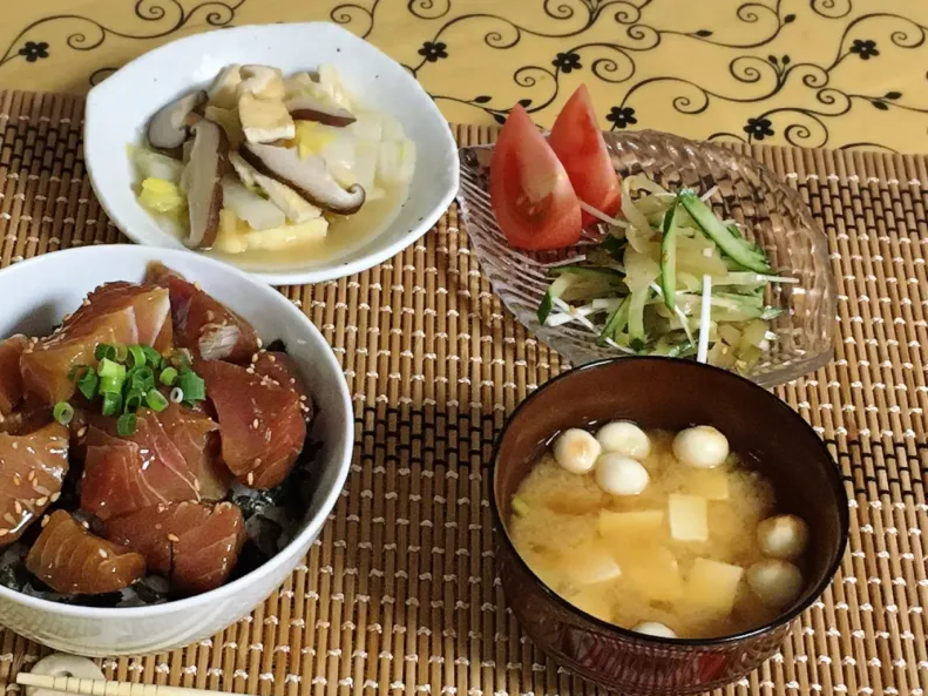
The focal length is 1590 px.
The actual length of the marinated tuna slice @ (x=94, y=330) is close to 48 mm.
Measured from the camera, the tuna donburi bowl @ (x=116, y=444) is 434 mm away.
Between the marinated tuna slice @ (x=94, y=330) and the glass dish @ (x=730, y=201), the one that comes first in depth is the marinated tuna slice.
